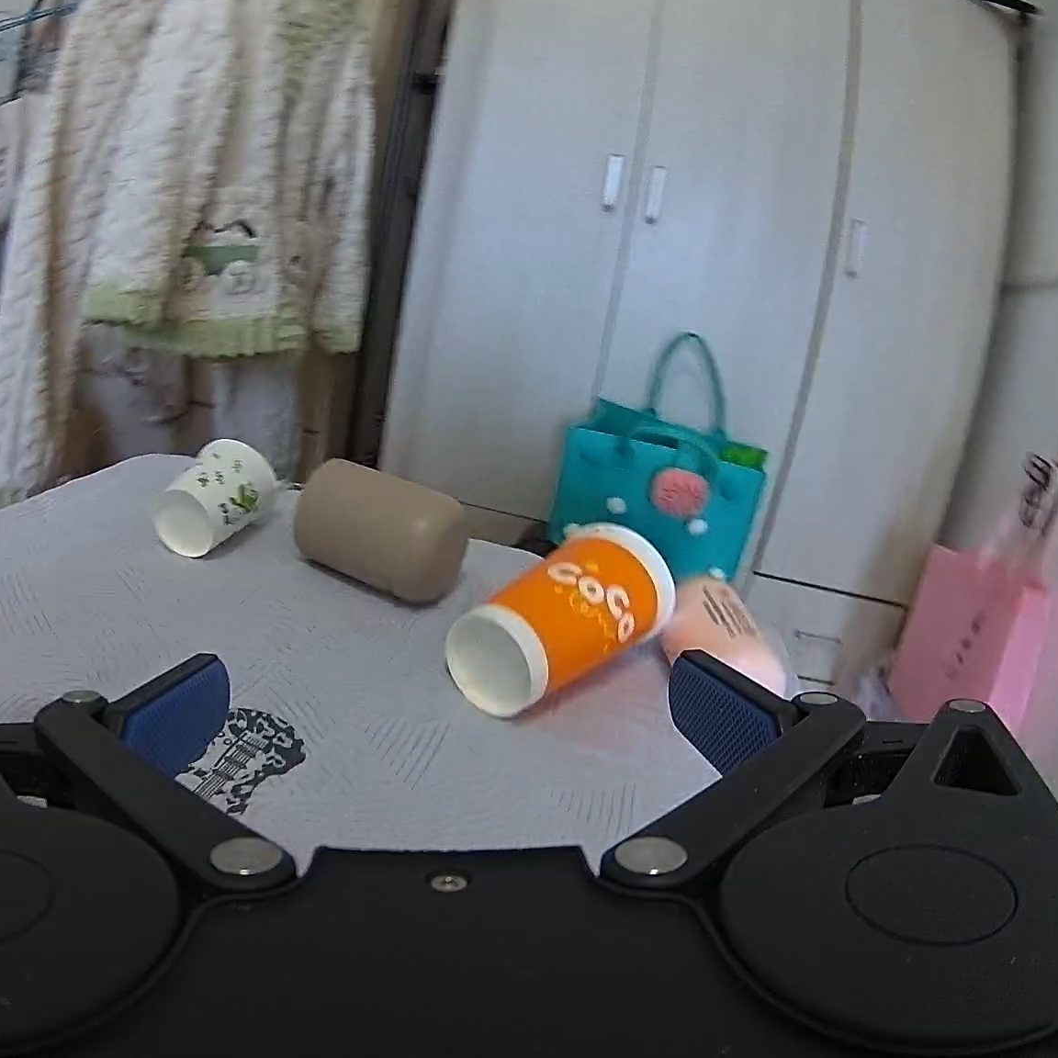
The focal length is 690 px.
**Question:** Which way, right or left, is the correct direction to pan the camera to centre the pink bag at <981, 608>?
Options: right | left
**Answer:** right

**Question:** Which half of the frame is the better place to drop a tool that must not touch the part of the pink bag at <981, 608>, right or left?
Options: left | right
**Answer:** left

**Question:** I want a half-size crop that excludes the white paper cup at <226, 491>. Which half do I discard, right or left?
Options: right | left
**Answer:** left

